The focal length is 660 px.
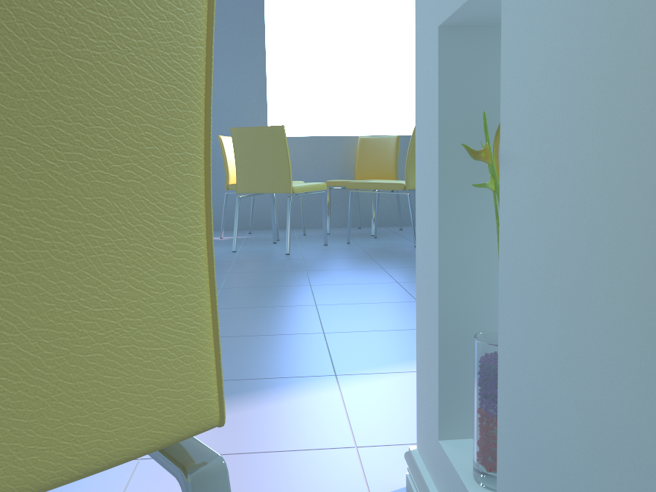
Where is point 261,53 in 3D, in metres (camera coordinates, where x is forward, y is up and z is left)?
(4.97, 1.44, 0.50)

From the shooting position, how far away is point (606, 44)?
0.37 m

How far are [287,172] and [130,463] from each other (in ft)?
8.69

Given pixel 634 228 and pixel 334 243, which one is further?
pixel 334 243

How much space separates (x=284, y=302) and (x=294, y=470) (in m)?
1.30

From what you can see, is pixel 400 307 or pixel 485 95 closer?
pixel 485 95

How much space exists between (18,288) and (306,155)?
4871 mm

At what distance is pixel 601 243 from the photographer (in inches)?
15.0

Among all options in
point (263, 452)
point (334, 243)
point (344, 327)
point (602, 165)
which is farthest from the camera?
point (334, 243)

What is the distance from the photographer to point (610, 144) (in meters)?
0.37

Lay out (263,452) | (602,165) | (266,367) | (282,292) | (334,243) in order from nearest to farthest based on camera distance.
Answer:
(602,165) < (263,452) < (266,367) < (282,292) < (334,243)

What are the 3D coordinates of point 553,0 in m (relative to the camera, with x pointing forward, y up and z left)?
(0.44, 0.16, -0.15)

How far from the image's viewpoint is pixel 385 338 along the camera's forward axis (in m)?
1.80

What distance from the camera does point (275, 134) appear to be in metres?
3.55

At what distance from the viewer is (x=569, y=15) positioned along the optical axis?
41cm

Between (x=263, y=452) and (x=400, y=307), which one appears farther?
(x=400, y=307)

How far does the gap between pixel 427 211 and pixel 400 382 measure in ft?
2.25

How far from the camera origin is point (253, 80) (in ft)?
16.3

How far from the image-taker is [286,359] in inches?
63.6

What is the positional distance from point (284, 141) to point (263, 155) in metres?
0.15

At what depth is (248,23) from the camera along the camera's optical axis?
4931 millimetres

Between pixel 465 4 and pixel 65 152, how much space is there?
0.50 m

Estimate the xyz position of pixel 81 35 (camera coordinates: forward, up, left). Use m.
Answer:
(0.26, 0.08, 0.10)
